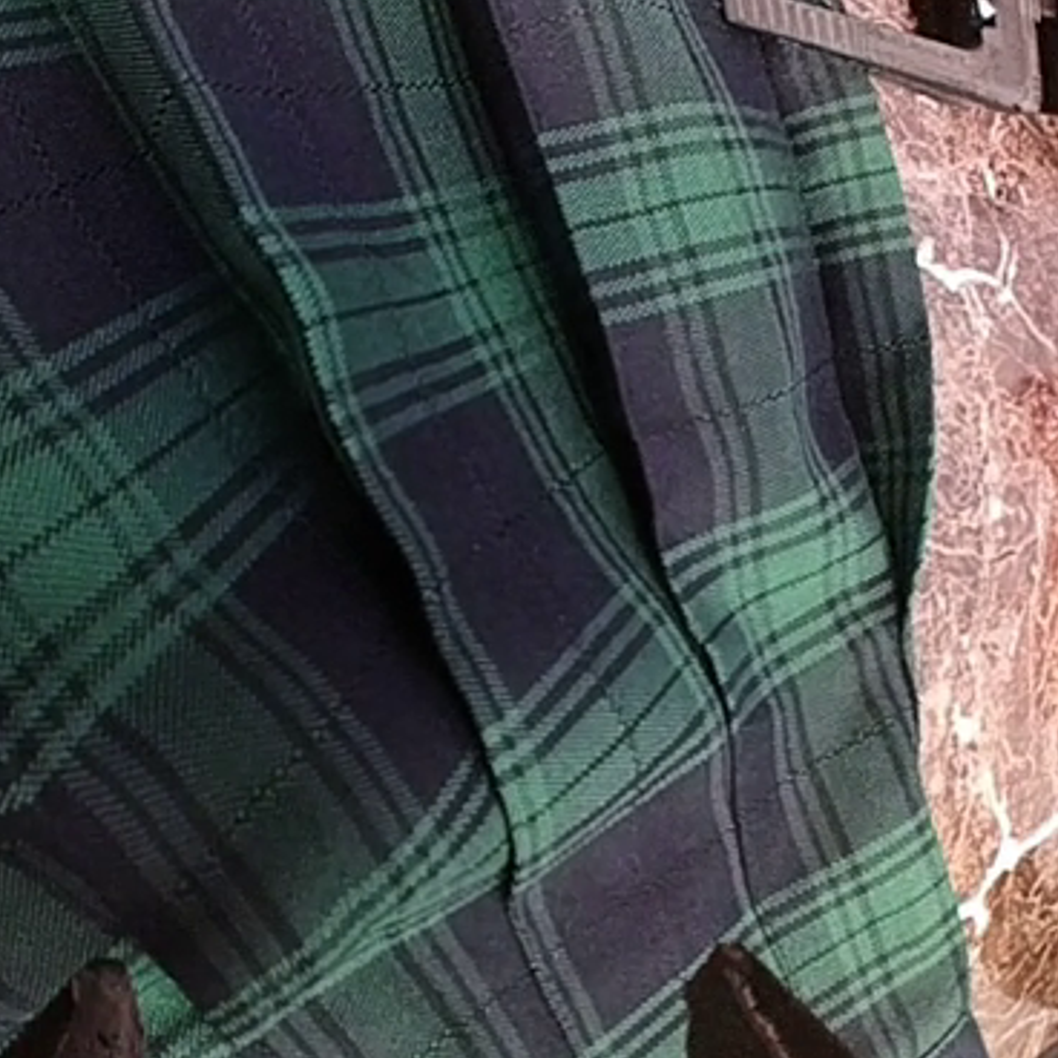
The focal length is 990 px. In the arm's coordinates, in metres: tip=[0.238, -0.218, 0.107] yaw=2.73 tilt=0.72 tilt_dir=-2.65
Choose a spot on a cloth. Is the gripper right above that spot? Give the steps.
Cloth: pixel (219, 441)
Going straight down, the gripper lands at: (305, 924)
Offset right in the picture ≈ -0.006 m
Offset up in the picture ≈ 0.065 m
Picture right, in the arm's axes = (cos(yaw), sin(yaw)) = (cos(2.73), sin(2.73)) = (-0.916, 0.400)
Picture up, in the arm's axes = (-sin(yaw), cos(yaw)) = (-0.400, -0.916)
Move = offset right × picture right + offset up × picture up = -0.006 × (-0.916, 0.400) + 0.065 × (-0.400, -0.916) = (-0.021, -0.062) m
Target = tip + move = (0.238, -0.218) + (-0.021, -0.062) = (0.217, -0.280) m
Length of the move = √((-0.021)² + (-0.062)²) = 0.065 m
Lined up (within 0.02 m)? 0.065 ≥ 0.02, so no
